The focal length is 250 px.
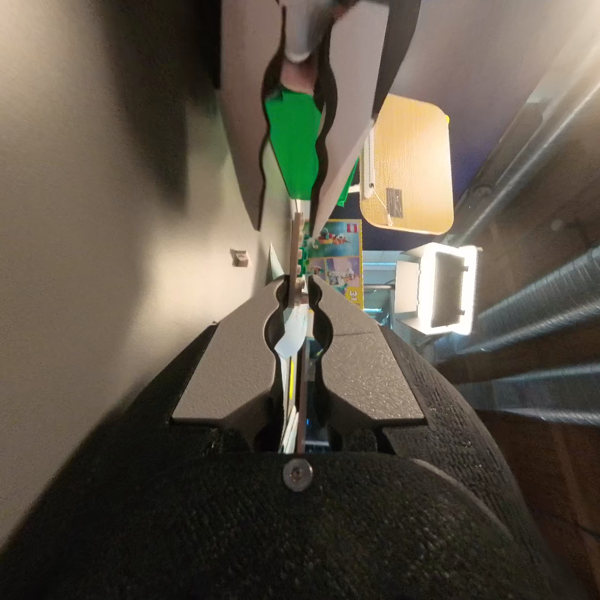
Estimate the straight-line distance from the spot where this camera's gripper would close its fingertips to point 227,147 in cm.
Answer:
9.7

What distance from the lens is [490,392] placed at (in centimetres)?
290.6

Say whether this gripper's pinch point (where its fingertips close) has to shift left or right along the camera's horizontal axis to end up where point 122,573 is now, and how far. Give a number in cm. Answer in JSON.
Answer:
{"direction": "left", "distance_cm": 2.7}

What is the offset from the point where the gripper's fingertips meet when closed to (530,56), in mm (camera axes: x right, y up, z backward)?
(1030, 1075, -970)

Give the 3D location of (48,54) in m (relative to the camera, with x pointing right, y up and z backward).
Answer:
(-0.056, 0.055, -0.056)

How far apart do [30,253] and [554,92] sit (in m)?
3.349

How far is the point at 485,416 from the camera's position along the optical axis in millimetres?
3569

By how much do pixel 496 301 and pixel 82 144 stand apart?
4253 millimetres

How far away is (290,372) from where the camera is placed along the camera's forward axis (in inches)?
21.36

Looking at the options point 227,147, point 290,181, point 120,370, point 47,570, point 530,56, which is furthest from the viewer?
point 530,56

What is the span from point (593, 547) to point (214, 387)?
12.509 ft

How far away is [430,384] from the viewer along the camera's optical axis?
0.073 m

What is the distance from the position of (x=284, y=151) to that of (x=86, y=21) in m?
0.267

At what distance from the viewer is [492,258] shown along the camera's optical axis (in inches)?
131.29

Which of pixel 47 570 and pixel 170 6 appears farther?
pixel 170 6

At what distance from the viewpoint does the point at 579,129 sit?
2.238m

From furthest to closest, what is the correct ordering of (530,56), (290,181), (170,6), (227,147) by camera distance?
(530,56), (290,181), (227,147), (170,6)

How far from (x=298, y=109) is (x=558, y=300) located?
2.754 meters

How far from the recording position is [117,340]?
0.250ft

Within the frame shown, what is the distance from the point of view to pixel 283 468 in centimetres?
5.1

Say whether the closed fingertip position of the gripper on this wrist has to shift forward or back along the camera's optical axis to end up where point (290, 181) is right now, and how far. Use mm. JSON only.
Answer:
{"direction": "forward", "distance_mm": 245}

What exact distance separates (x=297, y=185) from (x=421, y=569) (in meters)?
0.440

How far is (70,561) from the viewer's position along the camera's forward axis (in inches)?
1.63

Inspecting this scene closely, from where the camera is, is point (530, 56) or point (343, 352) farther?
point (530, 56)

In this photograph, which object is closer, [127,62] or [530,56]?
[127,62]

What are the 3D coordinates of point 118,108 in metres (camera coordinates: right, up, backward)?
(-0.054, 0.057, -0.075)

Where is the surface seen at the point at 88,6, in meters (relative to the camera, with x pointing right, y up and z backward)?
(-0.055, 0.076, -0.065)
